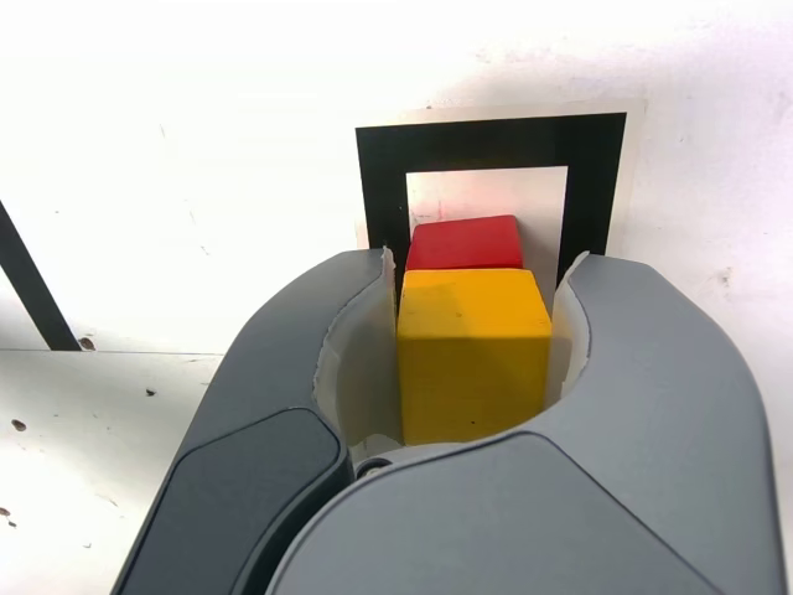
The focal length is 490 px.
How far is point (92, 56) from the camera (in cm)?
18.2
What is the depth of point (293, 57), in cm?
17.3
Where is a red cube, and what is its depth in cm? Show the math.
Position in the image: (486, 242)
Edge pixels: (411, 243), (519, 242)
Apparent span = sqrt((519 - 411)^2 + (243 - 242)^2) = 108 px
Actual span ≈ 4.0 cm
Distance = focal length * actual span / apparent span = 490 * 4.0 / 108 = 18.1 cm
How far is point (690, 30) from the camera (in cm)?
15.4
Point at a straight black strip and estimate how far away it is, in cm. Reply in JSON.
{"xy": [20, 269], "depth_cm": 24.0}
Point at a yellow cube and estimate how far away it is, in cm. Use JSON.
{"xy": [468, 384], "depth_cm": 12.4}
